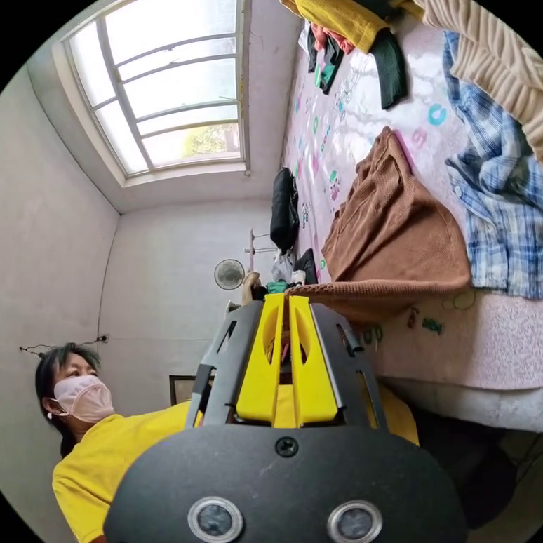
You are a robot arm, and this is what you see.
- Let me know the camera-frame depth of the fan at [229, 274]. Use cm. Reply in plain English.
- The fan at [229, 274] sits 144.9 cm from the camera.
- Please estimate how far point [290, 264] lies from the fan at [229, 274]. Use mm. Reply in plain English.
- Point [290, 264] and the fan at [229, 274] are 457 mm apart.
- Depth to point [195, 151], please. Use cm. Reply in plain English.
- The camera sees point [195, 151] at a depth of 221.9 cm.
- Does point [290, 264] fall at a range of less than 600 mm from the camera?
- nope
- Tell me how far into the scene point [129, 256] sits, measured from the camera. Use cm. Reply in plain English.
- Point [129, 256] lies at roughly 238.8 cm from the camera.
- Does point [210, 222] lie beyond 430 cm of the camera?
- nope
